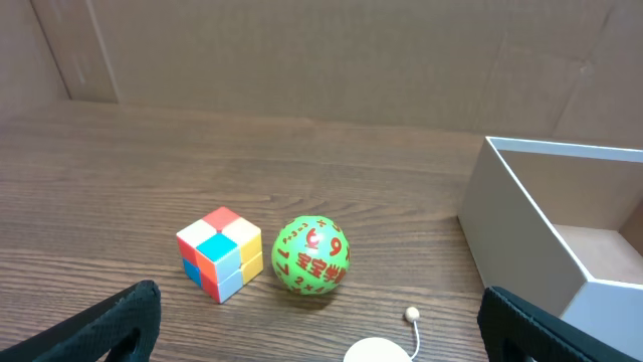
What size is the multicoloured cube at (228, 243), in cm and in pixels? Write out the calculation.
True size ≈ 7.0 cm
Edges: (189, 277), (252, 224)
Size in pixels = sqrt((252 - 189)^2 + (277 - 224)^2) = 82 px
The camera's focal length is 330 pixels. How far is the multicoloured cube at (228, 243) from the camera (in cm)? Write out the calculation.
Depth = focal length * true size / size in pixels = 330 * 7.0 / 82 = 28.2 cm
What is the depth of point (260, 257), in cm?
28.7
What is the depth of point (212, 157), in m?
0.471
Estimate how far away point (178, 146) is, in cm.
49.2
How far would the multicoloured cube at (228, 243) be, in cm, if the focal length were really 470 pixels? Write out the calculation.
Depth = focal length * true size / size in pixels = 470 * 7.0 / 82 = 40.1 cm
